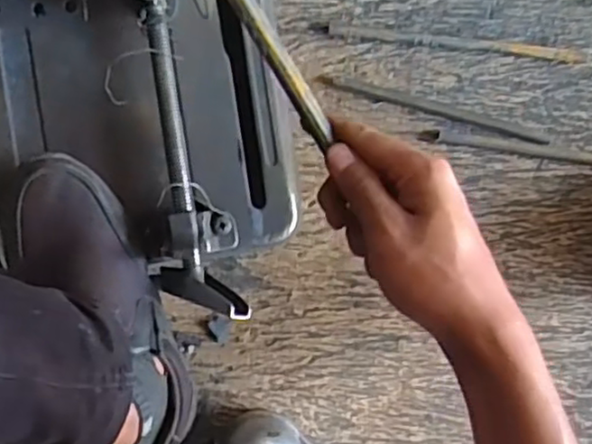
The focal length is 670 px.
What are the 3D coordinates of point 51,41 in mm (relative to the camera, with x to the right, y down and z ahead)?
(-204, -151, 573)

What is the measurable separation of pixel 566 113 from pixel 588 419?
30.8 centimetres

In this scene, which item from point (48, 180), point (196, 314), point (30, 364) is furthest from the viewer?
point (196, 314)

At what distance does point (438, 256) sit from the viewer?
311 mm

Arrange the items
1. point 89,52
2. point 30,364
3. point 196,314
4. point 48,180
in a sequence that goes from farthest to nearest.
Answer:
point 196,314 > point 89,52 > point 48,180 > point 30,364

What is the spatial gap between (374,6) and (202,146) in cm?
22.6

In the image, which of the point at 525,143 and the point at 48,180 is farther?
the point at 525,143

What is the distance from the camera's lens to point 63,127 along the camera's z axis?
0.57 meters

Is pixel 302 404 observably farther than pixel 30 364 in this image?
Yes

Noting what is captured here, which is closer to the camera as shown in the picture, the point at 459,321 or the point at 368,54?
the point at 459,321

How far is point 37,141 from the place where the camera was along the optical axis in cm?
57.5

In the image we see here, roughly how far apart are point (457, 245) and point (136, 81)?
355 millimetres

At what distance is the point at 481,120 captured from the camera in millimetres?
654

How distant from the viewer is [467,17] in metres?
0.65

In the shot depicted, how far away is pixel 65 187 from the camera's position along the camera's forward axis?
1.701ft

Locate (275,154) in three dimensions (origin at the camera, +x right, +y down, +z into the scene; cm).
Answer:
(-1.7, -5.8, 57.9)

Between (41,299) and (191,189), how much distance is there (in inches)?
5.98

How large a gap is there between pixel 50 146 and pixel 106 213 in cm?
9.4

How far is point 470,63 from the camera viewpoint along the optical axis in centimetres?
65.0

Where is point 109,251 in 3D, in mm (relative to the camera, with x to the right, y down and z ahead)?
(-143, 23, 525)

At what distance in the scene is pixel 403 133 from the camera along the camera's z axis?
0.65 metres

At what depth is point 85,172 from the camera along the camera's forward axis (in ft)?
1.74

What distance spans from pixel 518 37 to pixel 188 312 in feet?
1.38
